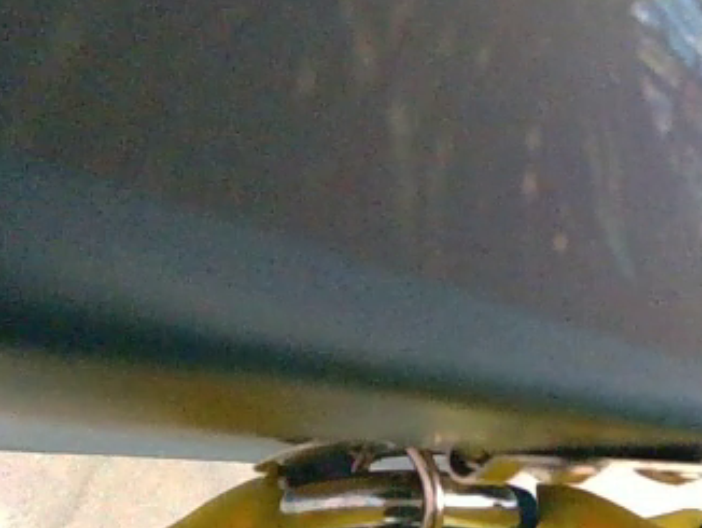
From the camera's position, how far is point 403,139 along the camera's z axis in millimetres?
49

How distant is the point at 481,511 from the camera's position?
0.087 meters

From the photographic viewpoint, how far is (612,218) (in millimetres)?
63

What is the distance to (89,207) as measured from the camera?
0.119ft

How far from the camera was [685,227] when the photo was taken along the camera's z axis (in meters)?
0.070

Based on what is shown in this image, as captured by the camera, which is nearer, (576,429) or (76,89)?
(76,89)

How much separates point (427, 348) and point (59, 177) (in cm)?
2.2

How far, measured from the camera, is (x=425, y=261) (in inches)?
1.92

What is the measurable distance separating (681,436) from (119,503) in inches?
4.50

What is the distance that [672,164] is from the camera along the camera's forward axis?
7.1 cm

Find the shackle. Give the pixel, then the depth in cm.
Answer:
[392,505], 8.7 cm

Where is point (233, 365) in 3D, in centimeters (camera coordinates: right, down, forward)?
(-0.6, 0.5, 4.2)

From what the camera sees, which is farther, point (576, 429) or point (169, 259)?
point (576, 429)

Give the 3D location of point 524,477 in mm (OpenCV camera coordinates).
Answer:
(19, 23, 91)

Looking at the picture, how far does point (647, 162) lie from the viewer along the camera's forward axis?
6.8cm
